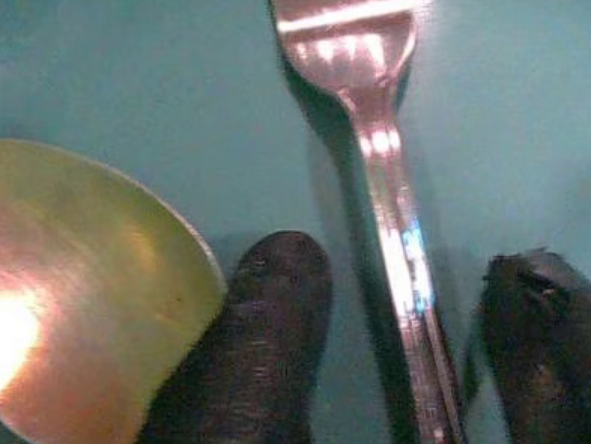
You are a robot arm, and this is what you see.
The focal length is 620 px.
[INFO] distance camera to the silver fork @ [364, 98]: 0.100 m
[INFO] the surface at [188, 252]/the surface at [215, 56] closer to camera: the surface at [188, 252]
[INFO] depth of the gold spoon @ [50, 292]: 0.097 m
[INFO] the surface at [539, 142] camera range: 0.110 m
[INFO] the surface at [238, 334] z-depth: 0.082 m
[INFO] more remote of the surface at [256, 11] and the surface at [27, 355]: the surface at [256, 11]
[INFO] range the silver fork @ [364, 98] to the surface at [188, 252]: 0.038 m
